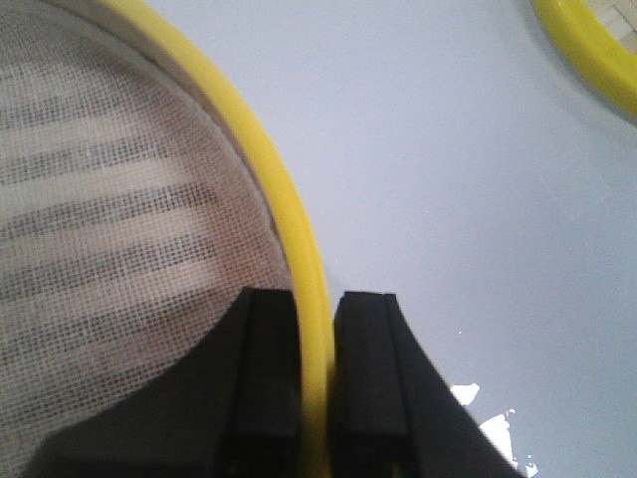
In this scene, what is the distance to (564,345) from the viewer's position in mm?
239

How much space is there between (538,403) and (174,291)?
179 mm

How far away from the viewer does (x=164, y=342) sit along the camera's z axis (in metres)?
0.142

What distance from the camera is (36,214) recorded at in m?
0.152

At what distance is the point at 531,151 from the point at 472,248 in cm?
6.8

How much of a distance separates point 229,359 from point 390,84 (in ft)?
0.700

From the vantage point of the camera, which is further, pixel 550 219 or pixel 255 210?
pixel 550 219

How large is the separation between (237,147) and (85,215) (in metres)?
0.064

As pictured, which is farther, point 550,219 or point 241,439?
point 550,219

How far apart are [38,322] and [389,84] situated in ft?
0.659

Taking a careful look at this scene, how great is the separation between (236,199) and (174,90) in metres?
0.040

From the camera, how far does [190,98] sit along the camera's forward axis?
0.150 metres

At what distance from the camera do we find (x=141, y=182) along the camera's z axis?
15.7 centimetres

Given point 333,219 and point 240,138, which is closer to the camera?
point 240,138

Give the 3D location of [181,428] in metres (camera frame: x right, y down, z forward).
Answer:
(-0.019, 0.029, 0.067)

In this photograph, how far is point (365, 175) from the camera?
24.9 cm

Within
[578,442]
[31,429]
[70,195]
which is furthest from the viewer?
[578,442]

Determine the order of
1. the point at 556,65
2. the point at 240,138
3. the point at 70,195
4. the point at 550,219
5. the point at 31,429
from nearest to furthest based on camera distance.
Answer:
the point at 240,138 → the point at 31,429 → the point at 70,195 → the point at 550,219 → the point at 556,65

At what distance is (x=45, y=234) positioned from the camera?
151 mm

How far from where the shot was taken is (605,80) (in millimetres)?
274

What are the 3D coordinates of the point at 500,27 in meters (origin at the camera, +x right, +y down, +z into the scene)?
(0.106, -0.111, 0.288)

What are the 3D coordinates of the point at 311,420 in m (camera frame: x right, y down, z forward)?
(-0.001, 0.035, 0.085)

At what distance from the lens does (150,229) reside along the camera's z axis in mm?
152
